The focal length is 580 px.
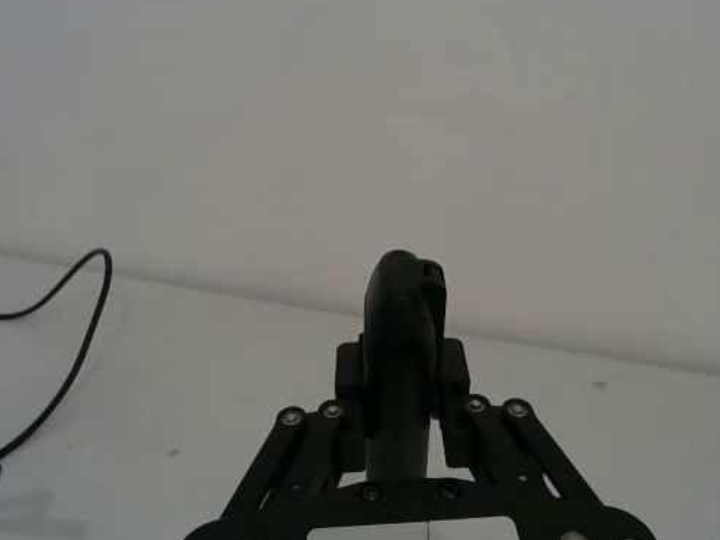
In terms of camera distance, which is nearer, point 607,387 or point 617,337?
point 607,387

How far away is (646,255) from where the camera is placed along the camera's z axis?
1.325 feet

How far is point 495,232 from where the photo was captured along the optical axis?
1.391 feet

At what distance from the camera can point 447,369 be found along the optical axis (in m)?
0.15

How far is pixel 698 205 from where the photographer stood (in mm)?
380

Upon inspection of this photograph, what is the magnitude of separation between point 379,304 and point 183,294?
346mm

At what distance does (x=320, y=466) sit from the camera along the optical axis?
0.426ft

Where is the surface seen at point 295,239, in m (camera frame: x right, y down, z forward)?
(-0.051, -0.025, 0.466)

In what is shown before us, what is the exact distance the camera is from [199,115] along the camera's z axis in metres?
0.43

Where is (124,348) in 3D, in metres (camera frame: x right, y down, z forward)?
(-0.159, 0.053, 0.398)

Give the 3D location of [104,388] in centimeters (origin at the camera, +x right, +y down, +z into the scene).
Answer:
(-15.7, 7.3, 36.3)

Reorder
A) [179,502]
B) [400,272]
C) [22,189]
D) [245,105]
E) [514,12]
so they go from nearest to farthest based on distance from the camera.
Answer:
[400,272], [179,502], [514,12], [245,105], [22,189]

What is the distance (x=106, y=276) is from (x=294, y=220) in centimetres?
15.8

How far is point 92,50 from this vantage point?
16.57 inches

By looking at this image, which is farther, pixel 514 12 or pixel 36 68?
pixel 36 68

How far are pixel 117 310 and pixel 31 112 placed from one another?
0.17m

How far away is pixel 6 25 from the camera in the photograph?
422mm

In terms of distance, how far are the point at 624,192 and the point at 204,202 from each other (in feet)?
1.04

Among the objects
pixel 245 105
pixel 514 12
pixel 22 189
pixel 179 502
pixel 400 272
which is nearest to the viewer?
pixel 400 272

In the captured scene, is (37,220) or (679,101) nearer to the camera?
(679,101)

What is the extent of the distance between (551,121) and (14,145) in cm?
41.9

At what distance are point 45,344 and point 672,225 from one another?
0.43 m

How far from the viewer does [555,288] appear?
43.3 centimetres
